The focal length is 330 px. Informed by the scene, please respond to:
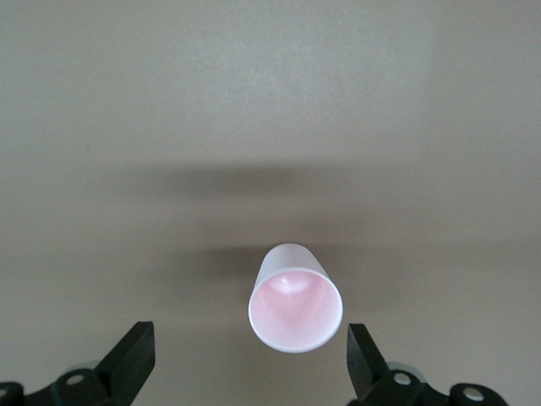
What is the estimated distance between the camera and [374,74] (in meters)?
0.293

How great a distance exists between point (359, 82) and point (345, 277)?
19.1 cm

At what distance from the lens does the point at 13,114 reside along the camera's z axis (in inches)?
11.45

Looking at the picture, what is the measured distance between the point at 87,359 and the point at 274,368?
8.05 inches

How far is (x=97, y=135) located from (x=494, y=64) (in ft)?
1.205

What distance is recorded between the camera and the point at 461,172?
0.317 m

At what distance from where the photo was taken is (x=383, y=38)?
0.286m

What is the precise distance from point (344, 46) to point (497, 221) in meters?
0.232

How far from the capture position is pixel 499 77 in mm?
297

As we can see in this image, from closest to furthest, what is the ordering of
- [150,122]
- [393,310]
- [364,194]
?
[150,122], [364,194], [393,310]

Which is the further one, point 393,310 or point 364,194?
point 393,310

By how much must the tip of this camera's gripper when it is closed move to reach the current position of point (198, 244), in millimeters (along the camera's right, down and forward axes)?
(-64, -25, 162)

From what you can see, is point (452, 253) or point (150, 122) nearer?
point (150, 122)

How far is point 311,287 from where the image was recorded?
1.068ft

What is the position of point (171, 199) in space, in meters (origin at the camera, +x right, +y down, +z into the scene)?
(-0.098, -0.007, 0.315)

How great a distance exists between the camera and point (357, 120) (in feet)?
0.992

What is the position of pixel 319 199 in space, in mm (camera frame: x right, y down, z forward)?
(46, -7, 319)

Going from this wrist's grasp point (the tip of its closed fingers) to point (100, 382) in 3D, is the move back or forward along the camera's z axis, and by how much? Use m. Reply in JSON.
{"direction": "back", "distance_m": 0.061}

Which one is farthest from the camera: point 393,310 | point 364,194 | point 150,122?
point 393,310

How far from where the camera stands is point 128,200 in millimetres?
313

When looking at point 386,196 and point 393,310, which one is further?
point 393,310

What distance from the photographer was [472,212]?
0.328 m

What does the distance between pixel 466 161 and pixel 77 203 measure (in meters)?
0.377

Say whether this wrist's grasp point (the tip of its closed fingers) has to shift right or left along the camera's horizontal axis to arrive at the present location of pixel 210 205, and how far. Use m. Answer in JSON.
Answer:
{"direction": "left", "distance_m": 0.050}

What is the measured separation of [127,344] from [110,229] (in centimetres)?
22.1

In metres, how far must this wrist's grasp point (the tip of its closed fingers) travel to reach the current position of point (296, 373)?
0.241

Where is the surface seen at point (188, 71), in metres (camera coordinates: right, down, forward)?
(-0.075, -0.119, 0.287)
